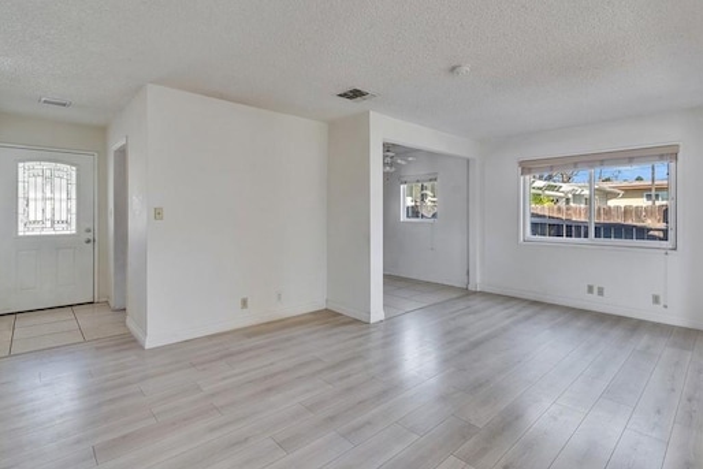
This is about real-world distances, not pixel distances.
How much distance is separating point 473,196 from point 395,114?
228 cm

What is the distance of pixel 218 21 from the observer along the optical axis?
2299 mm

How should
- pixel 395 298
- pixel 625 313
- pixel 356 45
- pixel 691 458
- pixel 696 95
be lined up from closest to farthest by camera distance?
pixel 691 458 < pixel 356 45 < pixel 696 95 < pixel 625 313 < pixel 395 298

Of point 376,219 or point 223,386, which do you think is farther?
point 376,219

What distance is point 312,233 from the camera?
191 inches

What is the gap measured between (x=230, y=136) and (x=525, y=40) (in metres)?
3.05

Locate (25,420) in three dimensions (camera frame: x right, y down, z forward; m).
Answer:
(-1.98, 1.13, 2.50)

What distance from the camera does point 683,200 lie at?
12.5 ft

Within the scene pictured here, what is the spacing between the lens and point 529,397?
99.7 inches

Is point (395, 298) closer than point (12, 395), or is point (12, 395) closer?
point (12, 395)

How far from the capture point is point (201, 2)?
2091 mm

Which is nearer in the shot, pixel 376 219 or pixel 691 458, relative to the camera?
pixel 691 458

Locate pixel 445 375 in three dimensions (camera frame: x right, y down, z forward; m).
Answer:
(0.76, 1.11, 2.92)

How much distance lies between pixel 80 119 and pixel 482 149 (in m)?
5.60

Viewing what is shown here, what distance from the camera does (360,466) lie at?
1935mm

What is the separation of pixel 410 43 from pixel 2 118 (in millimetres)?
5158

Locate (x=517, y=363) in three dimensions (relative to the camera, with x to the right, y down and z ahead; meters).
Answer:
(1.44, 1.10, 3.10)

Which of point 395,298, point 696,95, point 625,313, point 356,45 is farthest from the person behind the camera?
point 395,298

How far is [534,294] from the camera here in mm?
5180

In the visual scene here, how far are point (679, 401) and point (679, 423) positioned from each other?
1.10 ft

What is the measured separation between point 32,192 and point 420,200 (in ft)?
19.0

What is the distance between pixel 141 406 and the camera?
2.62 m

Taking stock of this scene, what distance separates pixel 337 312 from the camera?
15.8 ft
